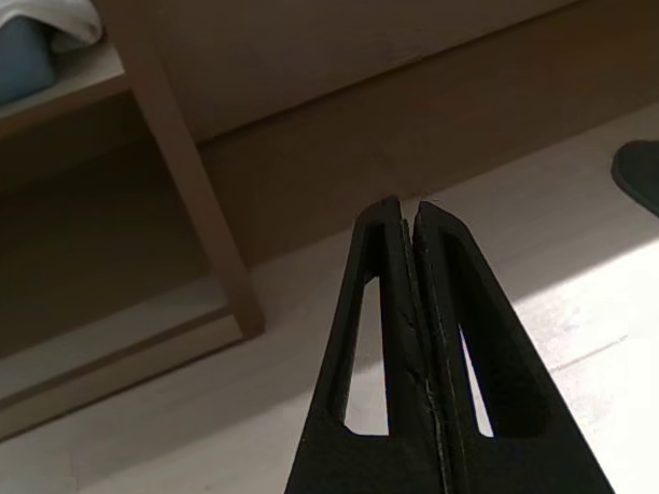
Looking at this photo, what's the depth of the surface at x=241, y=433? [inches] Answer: Roughly 34.7 in.
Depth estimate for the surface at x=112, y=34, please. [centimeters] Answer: Somewhere near 68.5 cm.
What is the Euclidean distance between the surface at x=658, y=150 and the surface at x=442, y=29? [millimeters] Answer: About 542 mm.
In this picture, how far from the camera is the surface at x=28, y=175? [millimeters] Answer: Roughly 1237 mm from the viewpoint.
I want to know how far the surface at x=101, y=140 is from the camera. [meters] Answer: I'd estimate 1.244 m.
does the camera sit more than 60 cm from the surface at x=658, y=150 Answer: Yes
